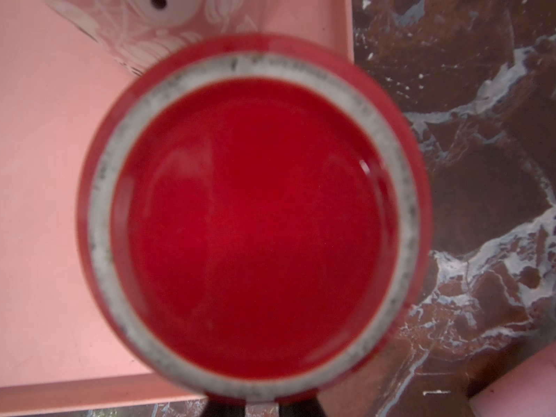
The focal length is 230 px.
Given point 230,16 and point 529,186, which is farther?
point 529,186

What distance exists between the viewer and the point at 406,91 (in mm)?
137

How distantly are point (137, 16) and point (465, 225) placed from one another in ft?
0.604

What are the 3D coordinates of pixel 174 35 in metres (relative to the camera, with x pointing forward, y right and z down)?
(0.077, -0.035, -0.055)

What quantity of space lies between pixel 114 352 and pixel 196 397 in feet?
0.190

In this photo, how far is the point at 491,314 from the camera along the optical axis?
15.7 centimetres

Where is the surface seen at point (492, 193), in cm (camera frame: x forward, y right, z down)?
(14.8, 12.5, -0.8)

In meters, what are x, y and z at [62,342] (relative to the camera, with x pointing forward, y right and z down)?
(0.135, -0.135, 0.078)

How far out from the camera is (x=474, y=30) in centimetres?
13.6

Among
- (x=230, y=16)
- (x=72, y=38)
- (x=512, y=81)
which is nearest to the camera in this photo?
(x=230, y=16)

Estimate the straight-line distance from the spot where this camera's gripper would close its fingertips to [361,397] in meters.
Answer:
0.108

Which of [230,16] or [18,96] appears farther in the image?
[18,96]

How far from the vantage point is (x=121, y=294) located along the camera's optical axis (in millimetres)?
48

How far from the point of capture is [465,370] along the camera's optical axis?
0.525 ft

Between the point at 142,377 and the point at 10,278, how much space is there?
98mm

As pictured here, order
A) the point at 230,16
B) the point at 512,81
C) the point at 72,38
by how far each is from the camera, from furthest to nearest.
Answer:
the point at 512,81
the point at 72,38
the point at 230,16

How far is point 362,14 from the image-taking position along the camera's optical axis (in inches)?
5.15

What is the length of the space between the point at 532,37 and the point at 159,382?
0.282 metres

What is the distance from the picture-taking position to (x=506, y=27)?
0.451 feet

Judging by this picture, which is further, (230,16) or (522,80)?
(522,80)

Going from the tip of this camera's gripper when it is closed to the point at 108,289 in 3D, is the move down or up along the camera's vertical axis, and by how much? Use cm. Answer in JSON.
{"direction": "up", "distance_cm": 3.5}

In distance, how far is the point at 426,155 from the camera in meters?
0.142

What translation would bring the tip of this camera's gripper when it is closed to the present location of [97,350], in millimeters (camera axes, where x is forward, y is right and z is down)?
(43, -107, 32)

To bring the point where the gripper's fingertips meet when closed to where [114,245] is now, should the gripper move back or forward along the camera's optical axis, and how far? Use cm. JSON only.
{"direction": "back", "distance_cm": 4.7}

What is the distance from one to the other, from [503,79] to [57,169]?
0.255 metres

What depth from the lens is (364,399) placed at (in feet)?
0.517

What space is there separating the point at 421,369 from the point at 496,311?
0.057m
